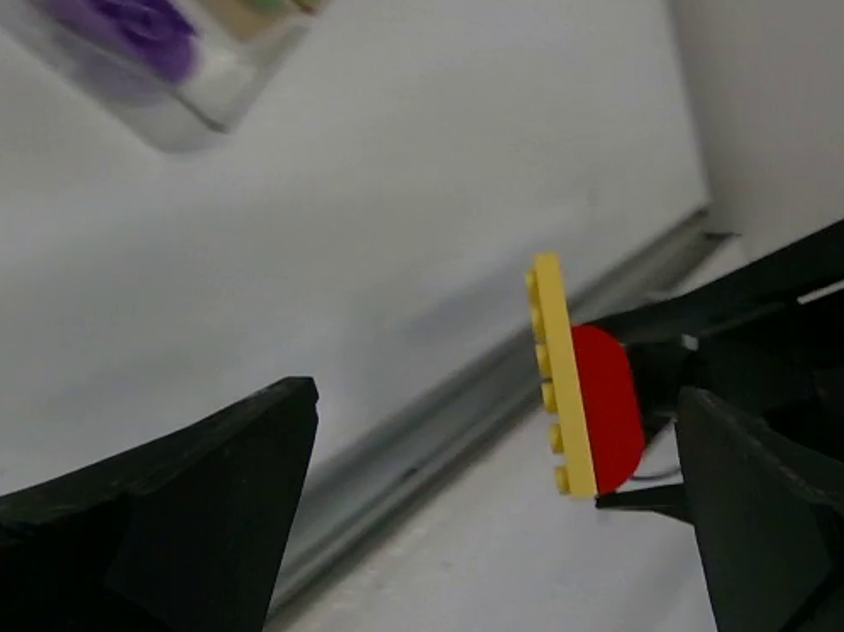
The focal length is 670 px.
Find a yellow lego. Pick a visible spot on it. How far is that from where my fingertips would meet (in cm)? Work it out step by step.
Where the fingertips would meet: pixel (491, 396), depth ≈ 14.9 cm
Yellow lego: pixel (561, 392), depth ≈ 24.5 cm
Forward = object depth - fingertip depth = 24.5 - 14.9 = 9.6 cm
Right of the fingertips ≈ 2.2 cm
Down from the fingertips ≈ 0.9 cm
Total distance = √(forward² + right² + down²) = √(9.6² + 2.2² + 0.9²) = 9.9 cm
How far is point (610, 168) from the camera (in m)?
0.639
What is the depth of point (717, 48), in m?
0.755
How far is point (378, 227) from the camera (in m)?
0.431
